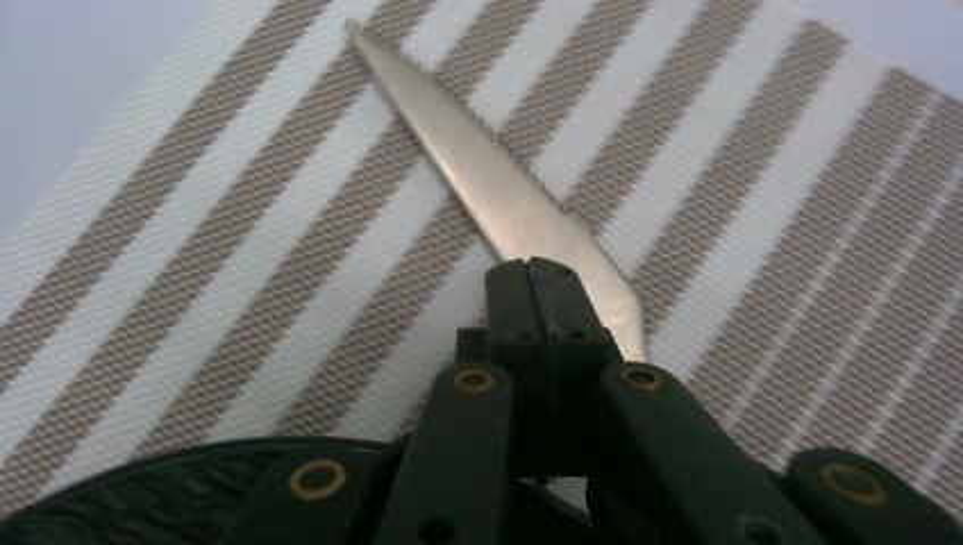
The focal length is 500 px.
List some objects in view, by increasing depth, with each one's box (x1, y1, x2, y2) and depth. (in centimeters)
silver serrated knife: [345, 20, 650, 361], 11.6 cm
striped woven placemat: [0, 0, 963, 515], 11.8 cm

